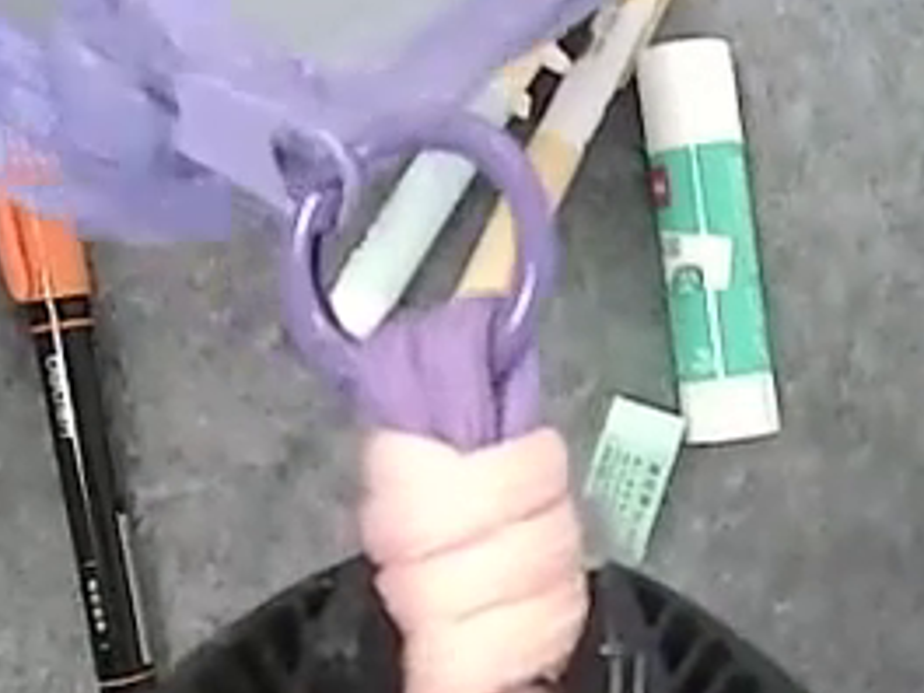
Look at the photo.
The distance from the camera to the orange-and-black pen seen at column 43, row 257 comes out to 28.0 centimetres.
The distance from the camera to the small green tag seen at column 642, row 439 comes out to 32.0 centimetres.
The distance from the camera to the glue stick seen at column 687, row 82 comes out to 32.0 centimetres.
